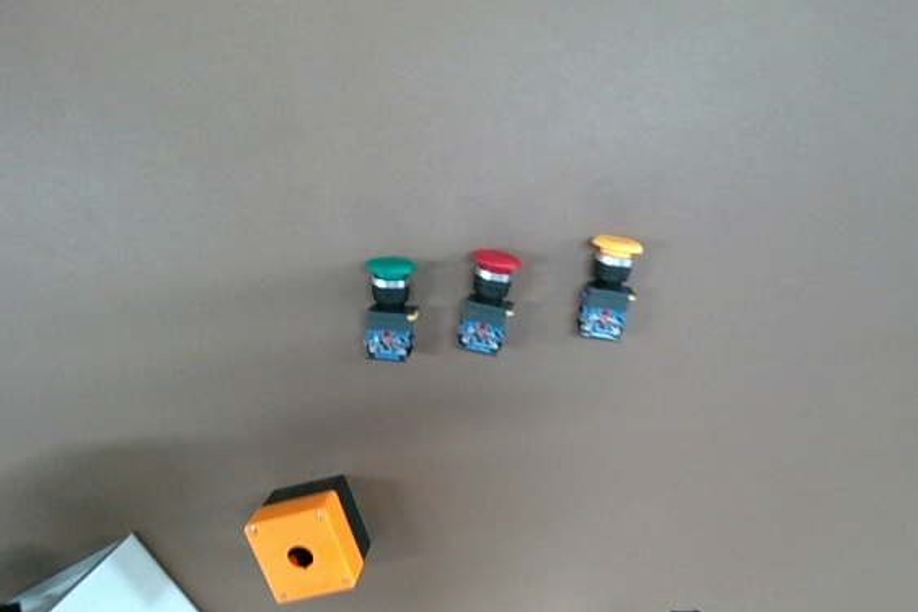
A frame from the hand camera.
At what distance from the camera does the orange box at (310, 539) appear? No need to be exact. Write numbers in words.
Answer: Five hundred seventeen millimetres
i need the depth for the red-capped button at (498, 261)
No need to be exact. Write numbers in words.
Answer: Four hundred seventy-seven millimetres
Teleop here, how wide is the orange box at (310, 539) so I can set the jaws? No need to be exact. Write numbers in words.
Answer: Ninety millimetres
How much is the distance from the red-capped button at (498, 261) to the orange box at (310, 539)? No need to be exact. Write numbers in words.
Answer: Two hundred seventy-two millimetres
